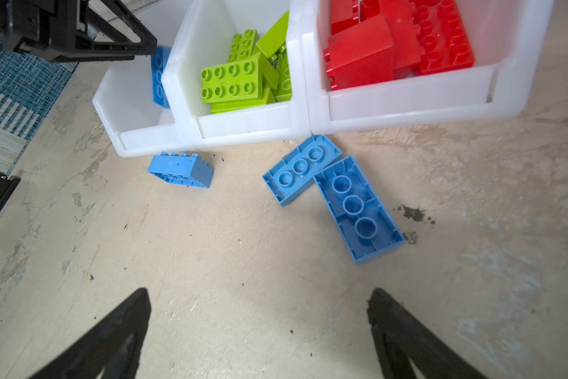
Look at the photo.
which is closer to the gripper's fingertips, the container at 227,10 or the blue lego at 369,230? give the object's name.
The blue lego.
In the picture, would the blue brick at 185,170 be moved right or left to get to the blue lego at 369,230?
Right.
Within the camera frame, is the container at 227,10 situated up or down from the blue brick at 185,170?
Up.
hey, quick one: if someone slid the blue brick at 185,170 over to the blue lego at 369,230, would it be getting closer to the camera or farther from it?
Closer.
